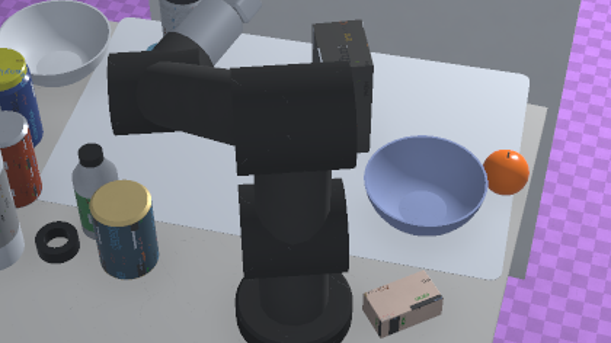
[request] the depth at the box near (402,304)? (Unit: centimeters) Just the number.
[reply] 144
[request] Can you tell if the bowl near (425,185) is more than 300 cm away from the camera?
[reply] Nope
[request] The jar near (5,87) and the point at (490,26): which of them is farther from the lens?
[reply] point at (490,26)
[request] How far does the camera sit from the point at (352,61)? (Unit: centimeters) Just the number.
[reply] 154
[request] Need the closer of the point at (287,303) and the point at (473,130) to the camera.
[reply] point at (287,303)
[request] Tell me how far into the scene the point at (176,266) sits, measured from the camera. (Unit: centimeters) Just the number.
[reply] 152
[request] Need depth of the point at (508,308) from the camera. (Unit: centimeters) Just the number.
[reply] 248
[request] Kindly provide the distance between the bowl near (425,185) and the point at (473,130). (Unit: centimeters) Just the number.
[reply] 13
